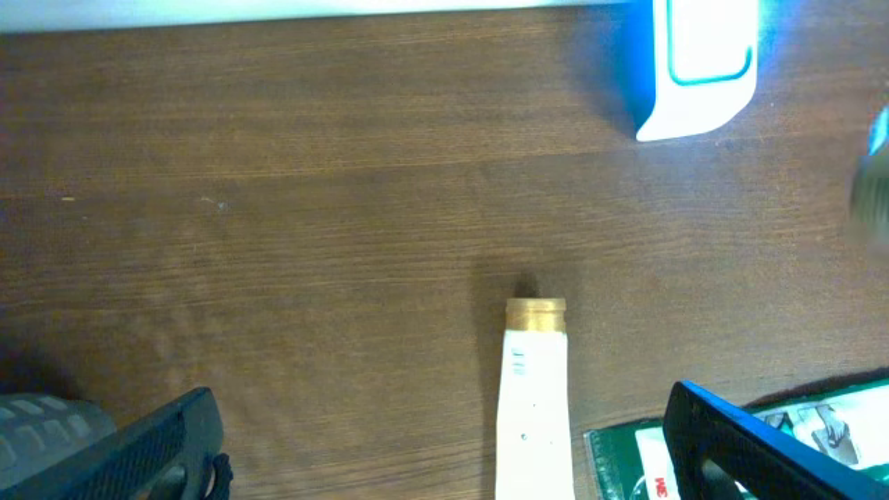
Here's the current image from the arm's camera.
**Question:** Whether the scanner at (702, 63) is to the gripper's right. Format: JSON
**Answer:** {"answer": true}

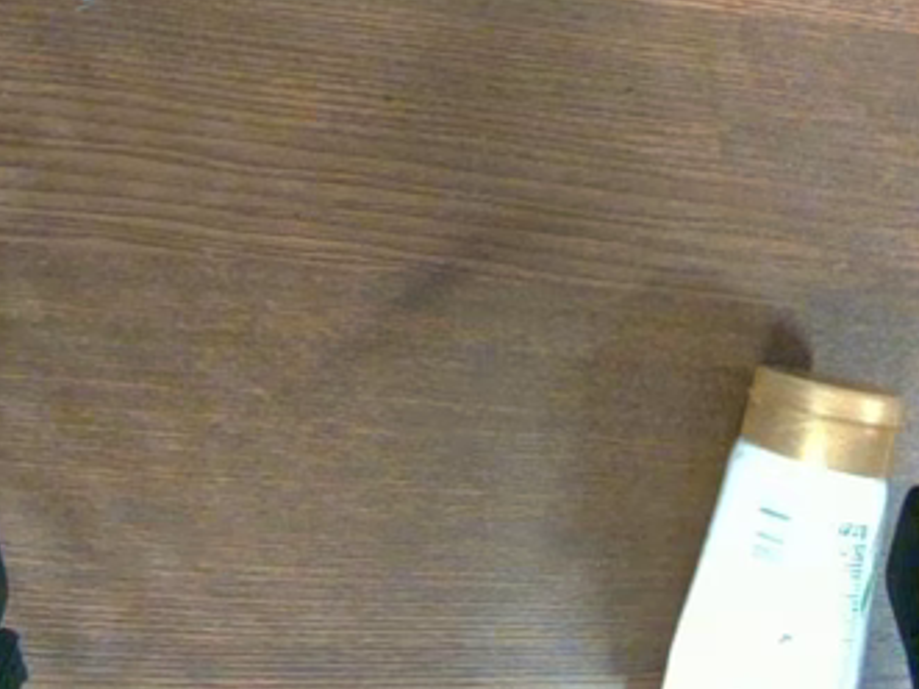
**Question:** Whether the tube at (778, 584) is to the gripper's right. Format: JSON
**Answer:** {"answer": true}

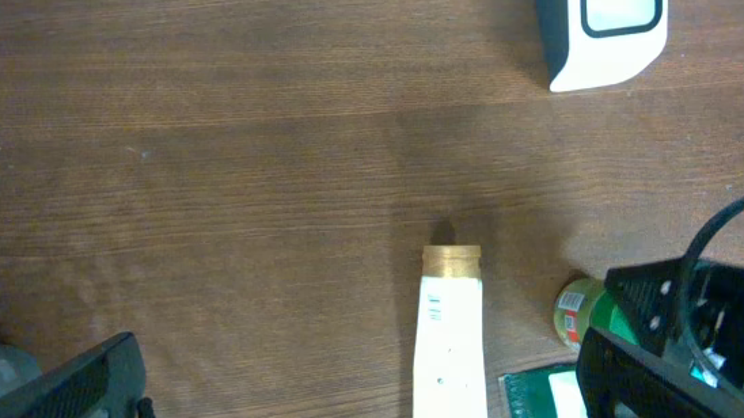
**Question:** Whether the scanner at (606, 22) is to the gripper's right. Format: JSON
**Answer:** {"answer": true}

